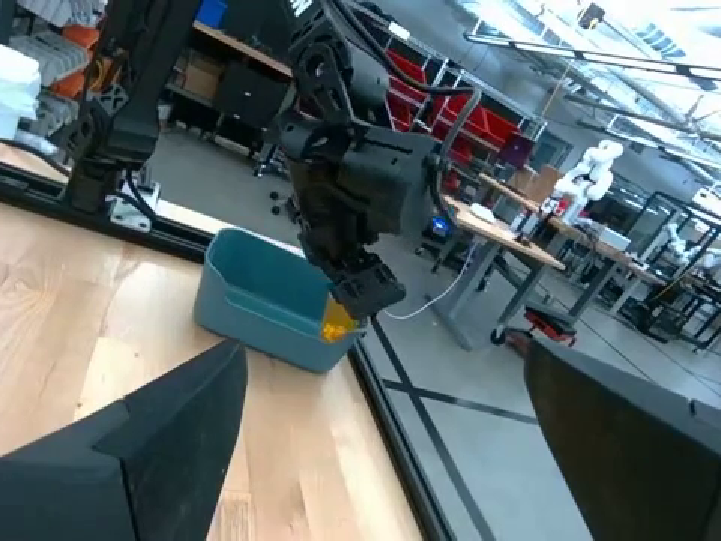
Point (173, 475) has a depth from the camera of 70 millimetres.
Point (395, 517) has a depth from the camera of 433 millimetres.
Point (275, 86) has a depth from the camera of 3842 millimetres.
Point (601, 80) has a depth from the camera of 5115 millimetres.
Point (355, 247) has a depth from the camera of 457 millimetres.
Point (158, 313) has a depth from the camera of 521 millimetres.
